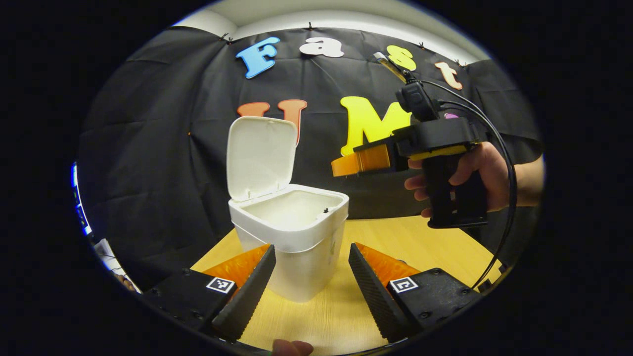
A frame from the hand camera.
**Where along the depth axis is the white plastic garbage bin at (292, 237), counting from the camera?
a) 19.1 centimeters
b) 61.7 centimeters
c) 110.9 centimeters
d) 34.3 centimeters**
a)

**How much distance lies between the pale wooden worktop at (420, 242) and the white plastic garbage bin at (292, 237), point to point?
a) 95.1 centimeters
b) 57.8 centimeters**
b)

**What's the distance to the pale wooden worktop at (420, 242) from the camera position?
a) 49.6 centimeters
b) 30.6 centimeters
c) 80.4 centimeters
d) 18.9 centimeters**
a)

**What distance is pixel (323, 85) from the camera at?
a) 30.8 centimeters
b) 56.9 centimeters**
b)

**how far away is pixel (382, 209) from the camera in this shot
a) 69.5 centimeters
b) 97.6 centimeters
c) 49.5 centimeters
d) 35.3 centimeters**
a)

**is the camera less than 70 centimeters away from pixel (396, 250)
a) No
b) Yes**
b)

